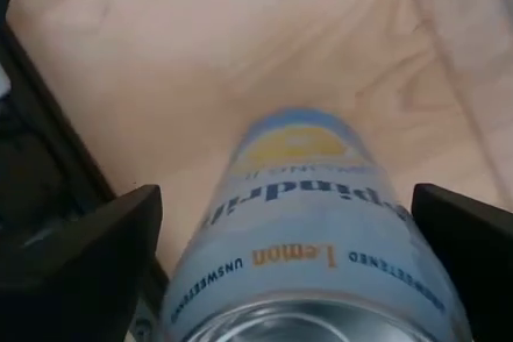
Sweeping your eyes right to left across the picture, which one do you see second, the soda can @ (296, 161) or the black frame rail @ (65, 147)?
the black frame rail
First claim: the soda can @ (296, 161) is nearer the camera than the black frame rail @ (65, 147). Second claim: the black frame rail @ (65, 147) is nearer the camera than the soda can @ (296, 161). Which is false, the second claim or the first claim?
the second claim
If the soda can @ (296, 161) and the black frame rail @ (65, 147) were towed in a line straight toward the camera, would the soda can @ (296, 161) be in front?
yes
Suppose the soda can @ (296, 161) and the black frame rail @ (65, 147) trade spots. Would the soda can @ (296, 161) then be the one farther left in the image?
yes
